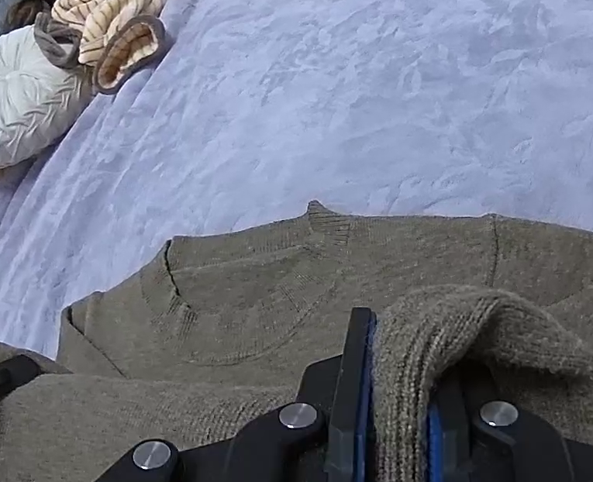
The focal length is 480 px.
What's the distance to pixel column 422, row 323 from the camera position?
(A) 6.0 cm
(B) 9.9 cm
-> (B)
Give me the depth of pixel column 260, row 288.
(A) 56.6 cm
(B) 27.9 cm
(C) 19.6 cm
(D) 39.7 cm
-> (B)
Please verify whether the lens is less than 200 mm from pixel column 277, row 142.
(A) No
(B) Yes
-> (A)
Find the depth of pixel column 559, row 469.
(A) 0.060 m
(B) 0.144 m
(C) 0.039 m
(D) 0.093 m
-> (A)
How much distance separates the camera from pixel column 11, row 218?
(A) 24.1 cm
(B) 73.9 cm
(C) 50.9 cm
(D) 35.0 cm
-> (B)
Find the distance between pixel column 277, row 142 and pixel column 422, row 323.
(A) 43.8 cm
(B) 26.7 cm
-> (B)
